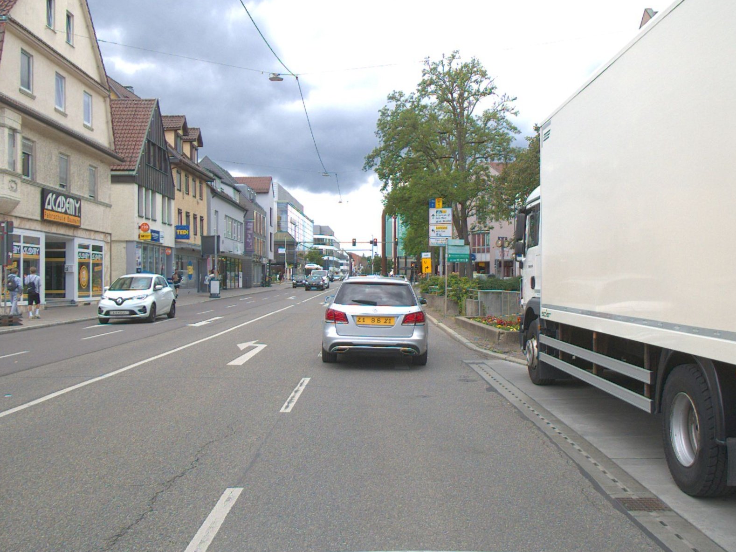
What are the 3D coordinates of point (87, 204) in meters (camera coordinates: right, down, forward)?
(-12.96, -3.14, 35.18)

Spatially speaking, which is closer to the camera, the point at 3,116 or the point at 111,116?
the point at 3,116

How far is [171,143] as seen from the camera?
174 ft

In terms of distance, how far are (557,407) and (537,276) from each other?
2564 millimetres

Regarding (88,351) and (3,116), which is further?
(3,116)

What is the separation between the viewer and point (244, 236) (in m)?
79.4

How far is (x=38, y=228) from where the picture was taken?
98.7 ft

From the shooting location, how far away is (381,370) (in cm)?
1230

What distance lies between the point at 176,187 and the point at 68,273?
19.0 meters

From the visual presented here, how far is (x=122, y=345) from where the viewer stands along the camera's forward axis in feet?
52.9

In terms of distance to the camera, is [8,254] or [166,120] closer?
[8,254]

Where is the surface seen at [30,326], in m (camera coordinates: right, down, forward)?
(-9.97, 1.42, 22.53)

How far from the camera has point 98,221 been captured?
1440 inches

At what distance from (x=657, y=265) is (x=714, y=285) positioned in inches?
40.1

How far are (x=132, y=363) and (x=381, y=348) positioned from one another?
4.23m

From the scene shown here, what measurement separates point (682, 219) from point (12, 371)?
1025 centimetres

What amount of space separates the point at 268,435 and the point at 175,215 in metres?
46.3

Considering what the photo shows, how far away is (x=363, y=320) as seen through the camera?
11965 millimetres

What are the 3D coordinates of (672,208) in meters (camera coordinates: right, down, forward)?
(2.29, -0.48, 5.59)

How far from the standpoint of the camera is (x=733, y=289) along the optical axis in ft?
15.4

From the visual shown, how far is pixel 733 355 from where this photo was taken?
4.62m

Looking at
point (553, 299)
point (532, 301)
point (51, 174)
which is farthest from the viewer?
point (51, 174)

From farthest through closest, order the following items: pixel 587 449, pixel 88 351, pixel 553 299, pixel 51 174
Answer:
pixel 51 174 → pixel 88 351 → pixel 553 299 → pixel 587 449
